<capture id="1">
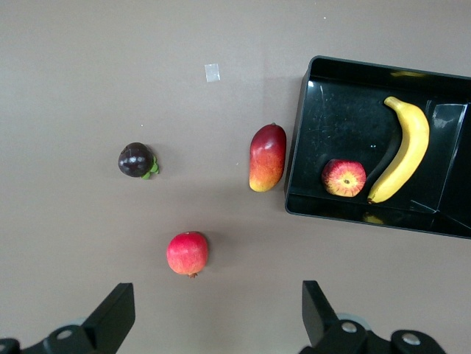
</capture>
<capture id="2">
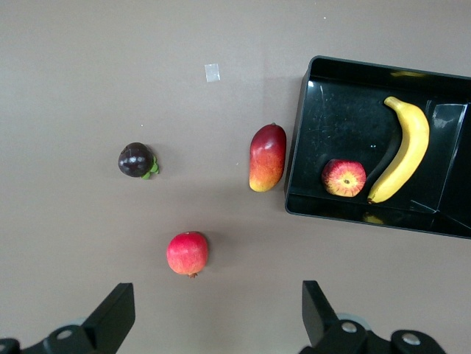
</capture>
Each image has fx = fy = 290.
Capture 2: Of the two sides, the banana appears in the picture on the right.
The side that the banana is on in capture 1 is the right.
